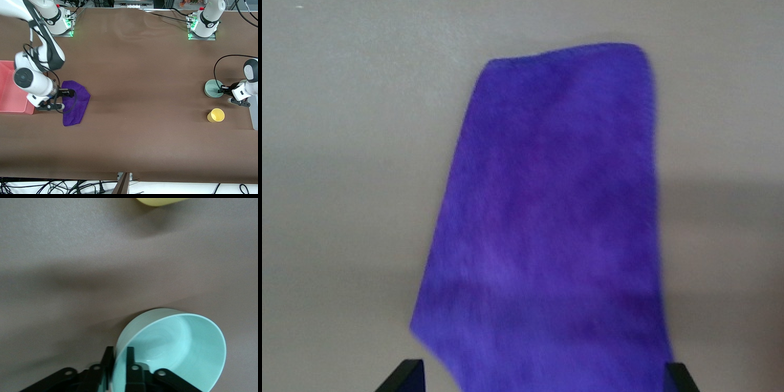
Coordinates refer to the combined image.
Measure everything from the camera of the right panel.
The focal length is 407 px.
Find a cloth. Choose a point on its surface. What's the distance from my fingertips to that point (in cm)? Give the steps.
Where the fingertips would meet: at (548, 370), depth: about 16.4 cm
Cloth: at (551, 251), depth: about 27.2 cm
Forward = object depth - fingertip depth = 27.2 - 16.4 = 10.8 cm
Right of the fingertips: about -0.5 cm
Down from the fingertips: about -4.0 cm
Straight-line distance = sqrt(forward^2 + right^2 + down^2) = sqrt(10.8^2 + (-0.5)^2 + (-4.0)^2) = 11.5 cm
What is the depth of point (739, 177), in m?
0.26
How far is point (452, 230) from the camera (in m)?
0.27
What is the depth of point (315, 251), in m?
0.28
